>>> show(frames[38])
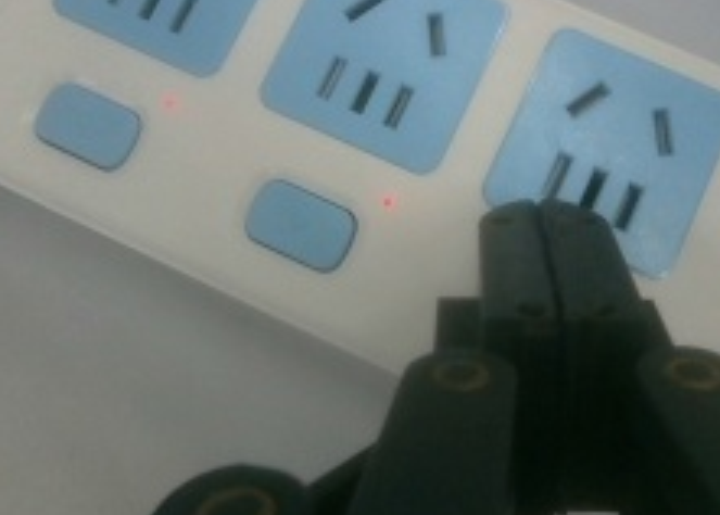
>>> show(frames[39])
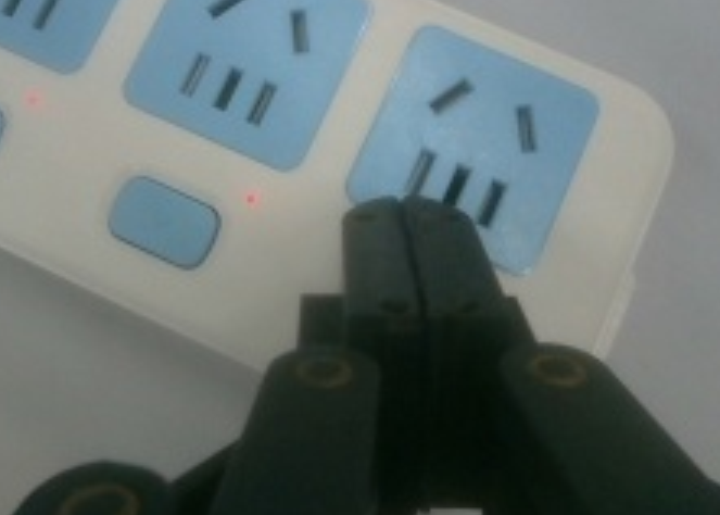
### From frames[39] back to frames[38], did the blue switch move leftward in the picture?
No.

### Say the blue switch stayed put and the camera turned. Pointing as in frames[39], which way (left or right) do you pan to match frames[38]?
Left.

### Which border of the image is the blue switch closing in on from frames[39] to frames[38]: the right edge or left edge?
Right edge.

